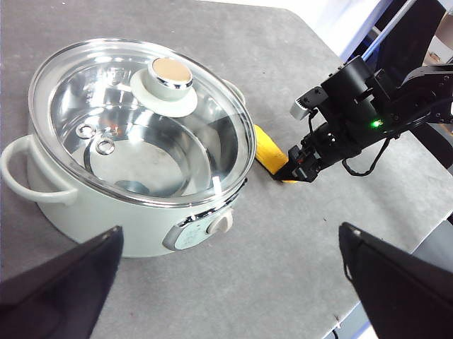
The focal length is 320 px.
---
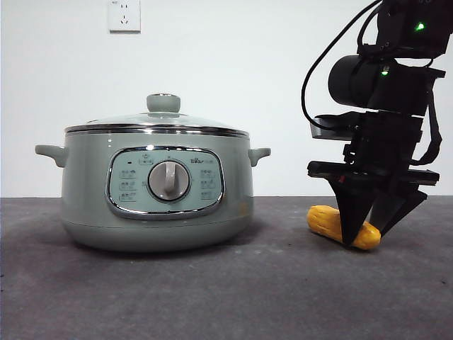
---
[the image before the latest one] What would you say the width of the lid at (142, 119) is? I'd estimate 23.5 centimetres.
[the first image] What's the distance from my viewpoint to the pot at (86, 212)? About 29.8 centimetres.
